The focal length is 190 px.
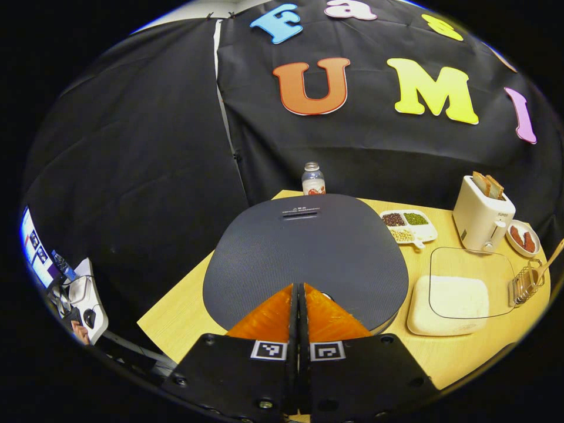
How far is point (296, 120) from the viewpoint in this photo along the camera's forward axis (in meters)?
0.64

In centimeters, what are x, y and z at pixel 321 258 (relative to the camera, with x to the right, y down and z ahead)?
(3.7, 5.1, 17.0)

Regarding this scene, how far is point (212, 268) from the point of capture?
0.594 ft

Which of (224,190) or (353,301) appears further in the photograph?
(224,190)

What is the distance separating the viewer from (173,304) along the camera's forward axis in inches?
12.19

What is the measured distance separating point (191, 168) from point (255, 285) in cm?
71.9

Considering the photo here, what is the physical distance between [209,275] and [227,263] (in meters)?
0.03

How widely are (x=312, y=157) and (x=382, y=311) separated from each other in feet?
2.11

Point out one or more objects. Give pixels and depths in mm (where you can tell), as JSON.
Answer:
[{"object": "small bottle", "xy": [312, 178], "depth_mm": 445}, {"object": "white toaster", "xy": [482, 214]}]

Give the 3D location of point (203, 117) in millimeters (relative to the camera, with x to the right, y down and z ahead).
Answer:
(-354, -455, 666)

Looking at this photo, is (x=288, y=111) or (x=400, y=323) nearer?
(x=400, y=323)

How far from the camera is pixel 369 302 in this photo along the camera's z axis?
12.1 centimetres

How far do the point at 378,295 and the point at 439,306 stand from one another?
224mm

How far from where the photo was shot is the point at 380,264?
0.485ft

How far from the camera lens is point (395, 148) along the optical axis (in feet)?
1.66

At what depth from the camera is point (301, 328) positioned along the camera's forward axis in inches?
3.29

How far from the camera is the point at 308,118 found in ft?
2.02

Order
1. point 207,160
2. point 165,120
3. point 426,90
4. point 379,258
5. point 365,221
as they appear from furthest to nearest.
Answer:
point 207,160 → point 165,120 → point 426,90 → point 365,221 → point 379,258
